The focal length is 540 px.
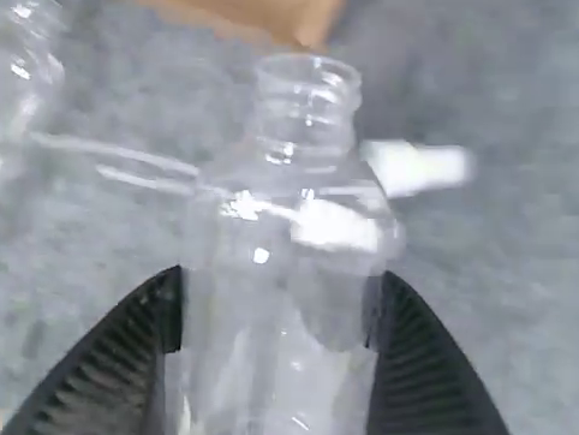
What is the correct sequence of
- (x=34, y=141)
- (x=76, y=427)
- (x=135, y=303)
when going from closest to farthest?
1. (x=76, y=427)
2. (x=135, y=303)
3. (x=34, y=141)

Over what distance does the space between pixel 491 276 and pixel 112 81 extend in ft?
0.600

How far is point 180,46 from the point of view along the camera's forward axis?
0.694 feet

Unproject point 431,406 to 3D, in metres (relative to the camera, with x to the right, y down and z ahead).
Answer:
(0.024, 0.031, 0.091)

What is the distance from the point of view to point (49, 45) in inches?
8.11

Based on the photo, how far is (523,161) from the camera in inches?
9.28

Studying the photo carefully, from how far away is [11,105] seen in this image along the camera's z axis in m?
0.208

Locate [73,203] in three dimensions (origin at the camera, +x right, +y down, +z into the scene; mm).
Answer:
(-87, -6, 218)

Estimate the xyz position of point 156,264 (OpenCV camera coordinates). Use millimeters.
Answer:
(-56, 20, 227)

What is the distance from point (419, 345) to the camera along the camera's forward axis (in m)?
0.107

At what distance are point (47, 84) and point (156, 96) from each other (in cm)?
4.1

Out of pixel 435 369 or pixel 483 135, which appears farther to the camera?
pixel 483 135

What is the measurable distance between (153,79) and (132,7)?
28 mm

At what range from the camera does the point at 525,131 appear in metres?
0.233

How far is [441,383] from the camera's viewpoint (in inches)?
3.79

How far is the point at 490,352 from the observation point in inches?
10.01

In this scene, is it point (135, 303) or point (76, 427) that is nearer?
point (76, 427)

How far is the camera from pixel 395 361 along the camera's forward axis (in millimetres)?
104

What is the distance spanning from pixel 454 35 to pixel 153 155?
133 millimetres

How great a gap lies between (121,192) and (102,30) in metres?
0.064

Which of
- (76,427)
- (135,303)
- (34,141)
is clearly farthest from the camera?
(34,141)

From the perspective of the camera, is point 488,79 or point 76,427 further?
point 488,79
